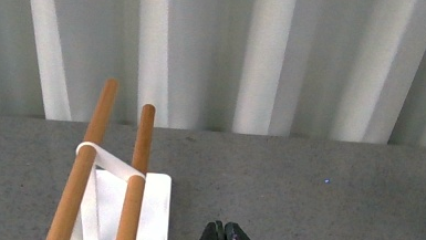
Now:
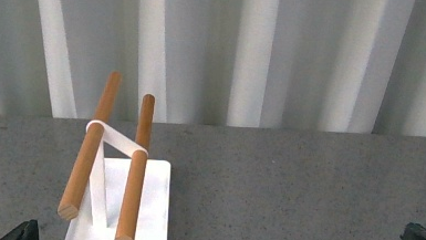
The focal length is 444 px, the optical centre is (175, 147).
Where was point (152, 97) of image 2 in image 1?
[152, 108]
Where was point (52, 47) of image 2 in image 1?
[44, 45]
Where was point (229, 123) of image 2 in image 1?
[236, 129]
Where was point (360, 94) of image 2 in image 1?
[378, 103]
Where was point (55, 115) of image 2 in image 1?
[48, 117]
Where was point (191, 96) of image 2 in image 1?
[196, 101]
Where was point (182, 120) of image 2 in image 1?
[184, 125]
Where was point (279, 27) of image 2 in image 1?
[294, 29]
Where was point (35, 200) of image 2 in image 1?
[22, 219]
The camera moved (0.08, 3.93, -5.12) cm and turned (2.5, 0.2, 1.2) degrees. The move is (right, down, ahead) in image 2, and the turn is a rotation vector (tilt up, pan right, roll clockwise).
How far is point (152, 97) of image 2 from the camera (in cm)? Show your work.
In image 1: (152, 108)
Lens distortion: small
Without the rotation = (152, 108) rotated by (-2.5, -0.2, -1.2) degrees = (150, 128)
Disparity in y = 128 - 97 = 31 px
Pixels from centre = 128 - 147 = -19 px
Depth = (focal length * move down - pixels from centre * move ahead) / disparity = (444 * 3.93 - (-19) * (-5.12)) / 31 = (1744.92 - 97.28) / 31 = 1647.64 / 31 = 53.1 cm
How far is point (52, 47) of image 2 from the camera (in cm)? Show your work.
In image 1: (44, 45)
Lens distortion: small
Without the rotation = (44, 45) rotated by (-2.5, -0.2, -1.2) degrees = (42, 68)
Disparity in y = 68 - 47 = 21 px
Pixels from centre = 68 - 147 = -79 px
Depth = (focal length * move down - pixels from centre * move ahead) / disparity = (444 * 3.93 - (-79) * (-5.12)) / 21 = (1744.92 - 404.48) / 21 = 1340.44 / 21 = 63.8 cm
